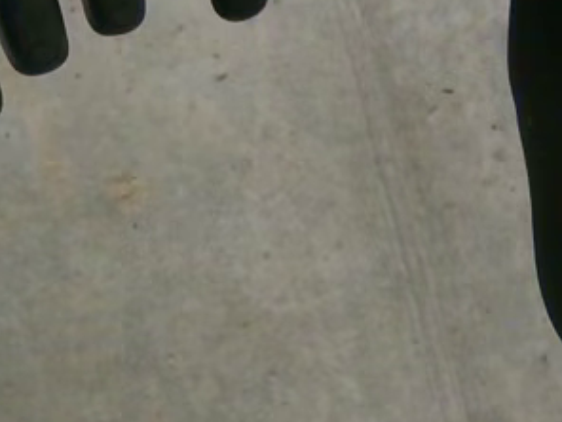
pixel (112, 145) camera depth: 68.1cm
real distance pixel (211, 238) to pixel (312, 388): 16.8cm
pixel (21, 333) camera range: 65.0cm
